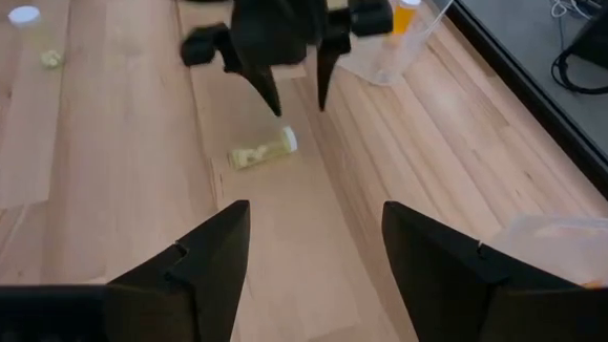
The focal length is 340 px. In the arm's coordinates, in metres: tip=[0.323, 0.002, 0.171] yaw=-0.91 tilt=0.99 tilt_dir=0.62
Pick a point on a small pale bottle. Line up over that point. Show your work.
Small pale bottle: pixel (25, 15)
Where the gripper would land: (286, 323)
Gap right in the image ≈ -0.270 m
Gap up in the image ≈ 0.263 m
Image right, in the arm's axes = (cos(yaw), sin(yaw)) = (cos(-0.91), sin(-0.91)) = (0.614, -0.790)
Image up, in the arm's axes = (-sin(yaw), cos(yaw)) = (0.790, 0.614)
Move = gap right · image right + gap up · image up = -0.270 · (0.614, -0.790) + 0.263 · (0.790, 0.614) = (0.042, 0.375) m
Target = tip + move = (0.323, 0.002) + (0.042, 0.375) = (0.365, 0.377) m
Distance to move = √(0.042² + 0.375²) = 0.377 m
Lined up before the move (within 0.02 m)? 0.377 ≥ 0.02, so no
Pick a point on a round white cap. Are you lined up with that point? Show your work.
Round white cap: pixel (411, 0)
Where the gripper would land: (286, 323)
Gap right in the image ≈ 0.140 m
Gap up in the image ≈ 0.342 m
Image right, in the arm's axes = (cos(yaw), sin(yaw)) = (cos(-0.91), sin(-0.91)) = (0.614, -0.790)
Image up, in the arm's axes = (-sin(yaw), cos(yaw)) = (0.790, 0.614)
Move = gap right · image right + gap up · image up = 0.140 · (0.614, -0.790) + 0.342 · (0.790, 0.614) = (0.356, 0.099) m
Target = tip + move = (0.323, 0.002) + (0.356, 0.099) = (0.679, 0.101) m
Distance to move = √(0.356² + 0.099²) = 0.370 m
Lined up (within 0.02 m)? 0.370 ≥ 0.02, so no
